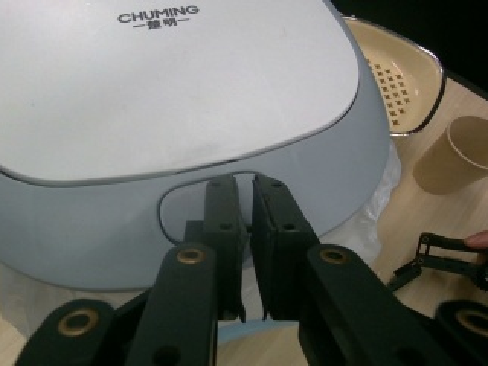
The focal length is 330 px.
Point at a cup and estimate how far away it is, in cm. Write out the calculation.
Position in the image: (446, 160)
Endpoints: (448, 125), (474, 182)
Size in pixels = sqrt((474 - 448)^2 + (182 - 125)^2) = 63 px
Physical size: about 6.9 cm
Distance = focal length * physical size / size in pixels = 330 * 6.9 / 63 = 36.1 cm
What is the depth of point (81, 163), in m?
0.115
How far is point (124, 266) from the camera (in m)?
0.108
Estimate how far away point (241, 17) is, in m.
0.154
